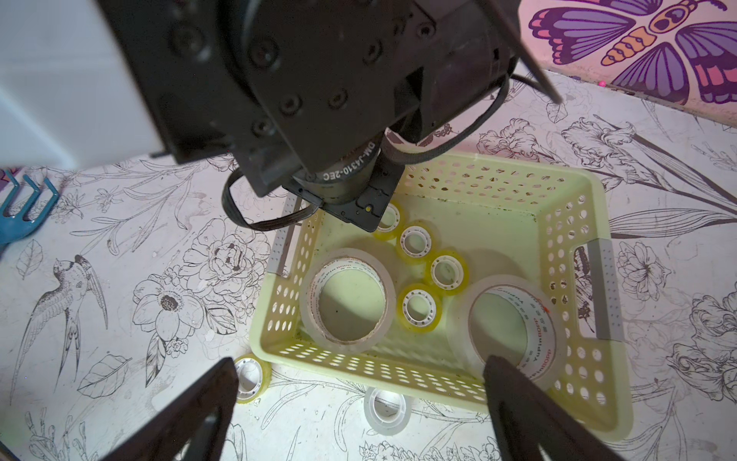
How far is it, along the gripper's heading, from the fingertips to the storage box at (x=578, y=191) (centimetres)? The forward distance from the fingertips along the gripper's axis to the storage box at (x=578, y=191) is 19.0 cm.
The storage box at (x=578, y=191), left of the hand or right of it? Compared with the jaws, the storage box at (x=578, y=191) is off to the right.
